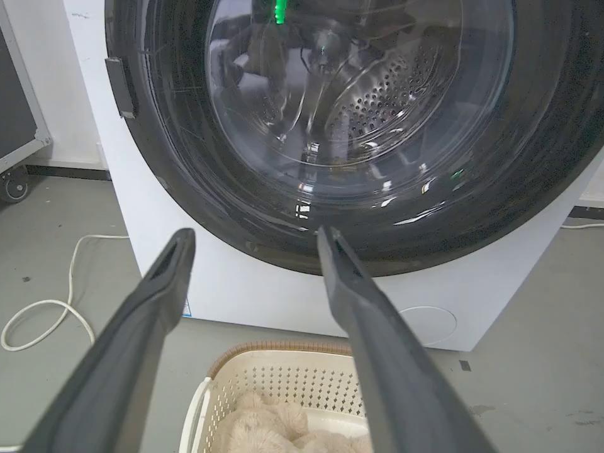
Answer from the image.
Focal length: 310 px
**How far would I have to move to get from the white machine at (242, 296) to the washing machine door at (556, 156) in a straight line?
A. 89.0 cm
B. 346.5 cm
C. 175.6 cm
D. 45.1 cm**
D

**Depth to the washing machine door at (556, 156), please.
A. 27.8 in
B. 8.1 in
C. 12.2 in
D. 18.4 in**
C

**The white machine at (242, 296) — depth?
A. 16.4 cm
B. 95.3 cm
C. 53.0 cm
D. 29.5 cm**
C

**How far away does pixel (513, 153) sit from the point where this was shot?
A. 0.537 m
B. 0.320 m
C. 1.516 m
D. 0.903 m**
B

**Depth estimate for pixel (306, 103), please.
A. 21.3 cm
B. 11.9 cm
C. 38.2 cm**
C

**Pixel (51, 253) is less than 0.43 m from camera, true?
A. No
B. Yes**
A

